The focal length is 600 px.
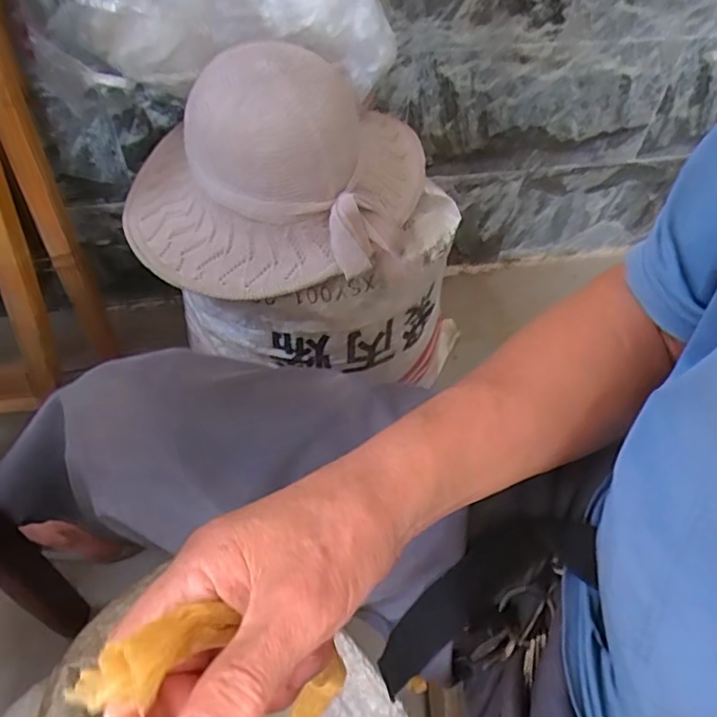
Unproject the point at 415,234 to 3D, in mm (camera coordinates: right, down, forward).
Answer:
(60, -131, 628)

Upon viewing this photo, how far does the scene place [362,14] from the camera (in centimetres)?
58.1

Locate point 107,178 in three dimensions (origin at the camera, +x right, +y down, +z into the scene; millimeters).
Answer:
(-355, -254, 843)

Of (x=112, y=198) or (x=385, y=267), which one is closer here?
(x=385, y=267)

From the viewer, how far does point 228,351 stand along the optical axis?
69.3cm

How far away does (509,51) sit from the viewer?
826mm

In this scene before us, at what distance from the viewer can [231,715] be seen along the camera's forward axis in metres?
0.187

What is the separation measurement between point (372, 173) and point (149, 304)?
58.1cm

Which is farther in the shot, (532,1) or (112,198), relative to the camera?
(112,198)

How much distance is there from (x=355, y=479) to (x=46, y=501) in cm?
46.7

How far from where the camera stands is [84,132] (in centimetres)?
76.1

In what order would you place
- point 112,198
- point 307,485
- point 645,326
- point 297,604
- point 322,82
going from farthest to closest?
point 112,198 → point 322,82 → point 645,326 → point 307,485 → point 297,604

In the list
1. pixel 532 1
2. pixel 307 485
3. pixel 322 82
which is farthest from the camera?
pixel 532 1

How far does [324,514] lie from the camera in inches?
9.09

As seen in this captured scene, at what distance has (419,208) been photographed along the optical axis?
0.633 metres

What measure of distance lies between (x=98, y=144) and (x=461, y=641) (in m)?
0.741

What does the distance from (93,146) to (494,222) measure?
647 millimetres

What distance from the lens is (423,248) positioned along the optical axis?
632 millimetres

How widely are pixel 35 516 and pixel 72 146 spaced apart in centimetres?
46.9

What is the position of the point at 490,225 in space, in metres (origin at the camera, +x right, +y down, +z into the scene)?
(0.233, -0.235, 1.053)

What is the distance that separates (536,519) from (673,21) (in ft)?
2.685

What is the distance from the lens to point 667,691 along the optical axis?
22.7 centimetres

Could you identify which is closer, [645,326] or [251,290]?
[645,326]
